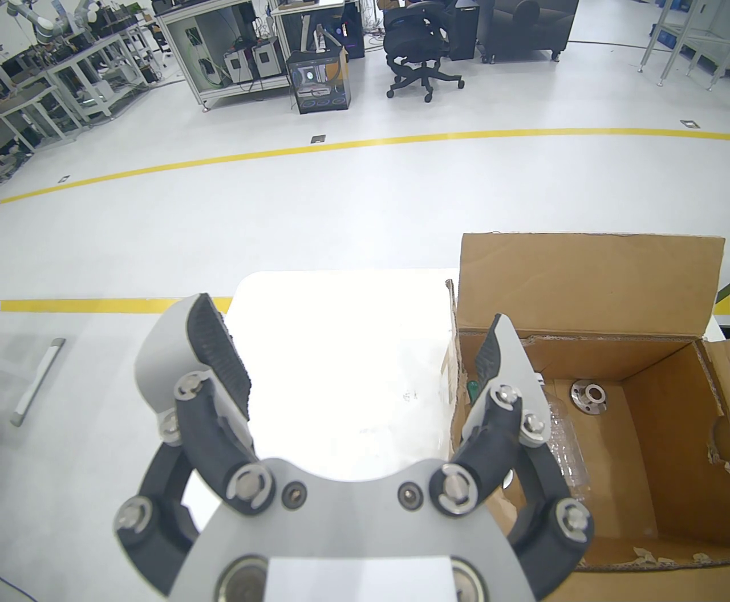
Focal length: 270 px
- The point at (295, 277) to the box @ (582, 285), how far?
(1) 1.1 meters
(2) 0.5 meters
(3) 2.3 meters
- (2)
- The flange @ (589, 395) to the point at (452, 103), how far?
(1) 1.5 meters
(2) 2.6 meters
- (2)
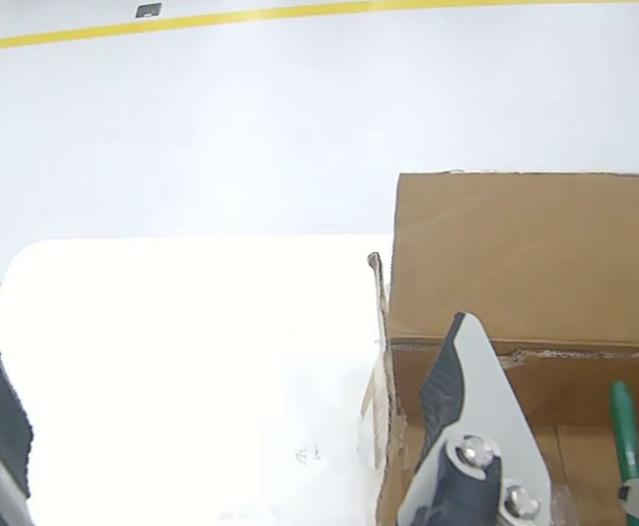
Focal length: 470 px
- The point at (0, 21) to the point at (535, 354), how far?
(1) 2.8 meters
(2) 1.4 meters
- (1)
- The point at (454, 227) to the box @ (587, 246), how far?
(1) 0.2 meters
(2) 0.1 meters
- (2)
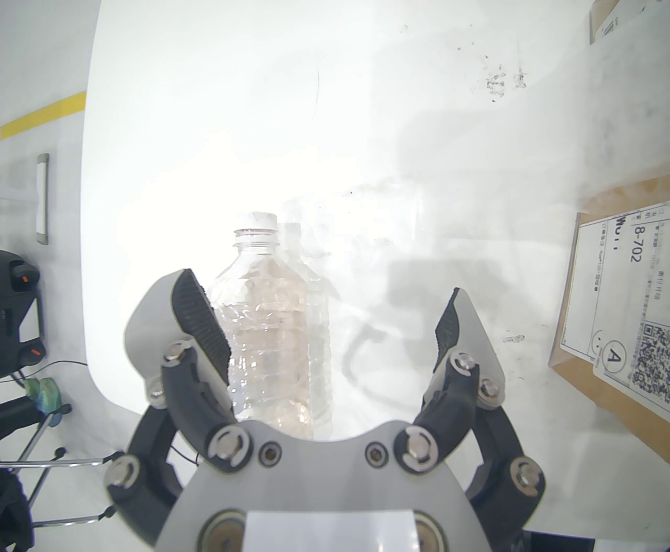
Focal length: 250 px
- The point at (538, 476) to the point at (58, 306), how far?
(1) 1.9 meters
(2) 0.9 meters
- (1)
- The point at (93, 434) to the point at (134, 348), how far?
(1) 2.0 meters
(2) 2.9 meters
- (1)
